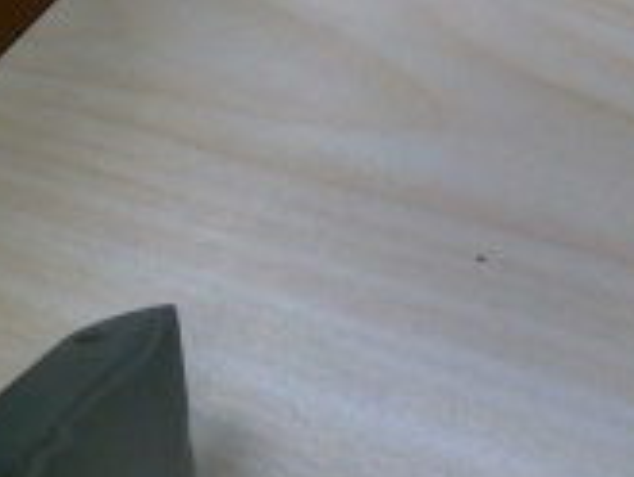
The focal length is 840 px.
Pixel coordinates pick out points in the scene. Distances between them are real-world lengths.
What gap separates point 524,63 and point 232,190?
58 mm

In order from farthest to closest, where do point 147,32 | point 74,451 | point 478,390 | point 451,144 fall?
1. point 147,32
2. point 451,144
3. point 478,390
4. point 74,451

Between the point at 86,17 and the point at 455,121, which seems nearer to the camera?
the point at 455,121

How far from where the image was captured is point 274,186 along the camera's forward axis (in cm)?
14.7

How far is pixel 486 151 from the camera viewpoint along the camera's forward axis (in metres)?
0.14

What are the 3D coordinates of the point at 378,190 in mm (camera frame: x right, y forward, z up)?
(11, 143, 8)

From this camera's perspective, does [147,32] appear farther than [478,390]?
Yes

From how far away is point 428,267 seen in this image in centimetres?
13.3

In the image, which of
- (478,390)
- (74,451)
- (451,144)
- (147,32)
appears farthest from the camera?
(147,32)

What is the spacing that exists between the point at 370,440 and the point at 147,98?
0.08 metres

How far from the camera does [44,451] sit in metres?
0.07

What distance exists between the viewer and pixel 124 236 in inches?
5.77

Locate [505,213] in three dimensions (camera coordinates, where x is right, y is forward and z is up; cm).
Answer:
(3.1, 13.6, 0.4)

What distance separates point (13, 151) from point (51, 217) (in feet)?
0.06

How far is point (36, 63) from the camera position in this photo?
0.17m

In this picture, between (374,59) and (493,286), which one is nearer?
(493,286)

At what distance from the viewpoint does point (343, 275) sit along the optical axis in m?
0.14

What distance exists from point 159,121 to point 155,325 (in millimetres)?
74

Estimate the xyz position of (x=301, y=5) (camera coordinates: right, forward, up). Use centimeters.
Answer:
(-0.2, 16.9, 4.5)

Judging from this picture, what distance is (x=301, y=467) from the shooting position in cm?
12.0

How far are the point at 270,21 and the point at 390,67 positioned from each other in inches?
1.05

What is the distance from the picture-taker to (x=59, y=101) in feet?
0.54
